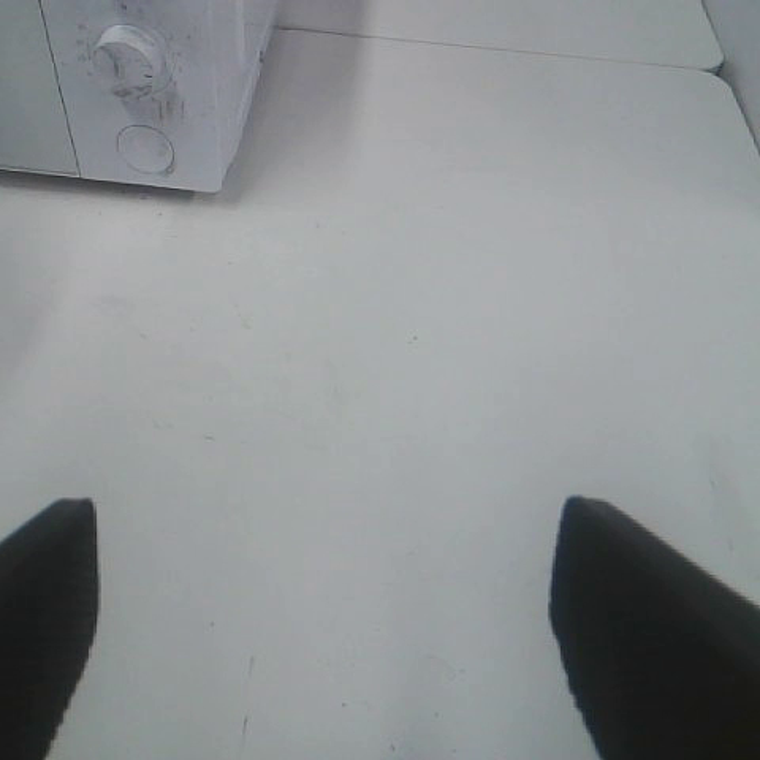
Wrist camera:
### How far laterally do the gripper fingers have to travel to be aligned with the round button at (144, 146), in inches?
4.2 left

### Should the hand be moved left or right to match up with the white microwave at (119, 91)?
left

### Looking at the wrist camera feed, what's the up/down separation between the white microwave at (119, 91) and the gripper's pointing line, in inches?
1.9 up

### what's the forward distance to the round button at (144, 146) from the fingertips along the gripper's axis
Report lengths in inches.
16.0

